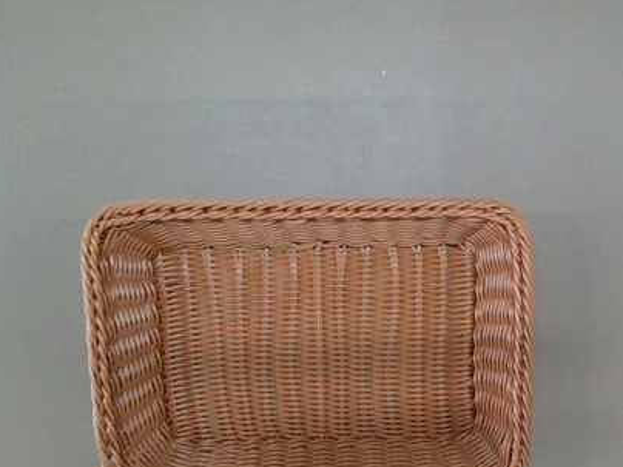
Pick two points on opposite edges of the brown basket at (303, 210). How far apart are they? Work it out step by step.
Real span ≈ 32.6 cm
Edges: (88, 356), (532, 348)
Span in pixels = sqrt((532 - 88)^2 + (356 - 348)^2) = 444 px
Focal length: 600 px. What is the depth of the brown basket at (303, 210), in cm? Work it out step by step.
Distance = focal length * real span / span in pixels = 600 * 32.6 / 444 = 44.1 cm
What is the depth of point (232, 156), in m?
0.499
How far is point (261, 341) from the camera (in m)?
0.512
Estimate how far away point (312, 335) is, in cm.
51.4
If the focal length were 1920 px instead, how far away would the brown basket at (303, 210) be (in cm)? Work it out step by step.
Distance = focal length * real span / span in pixels = 1920 * 32.6 / 444 = 141.0 cm
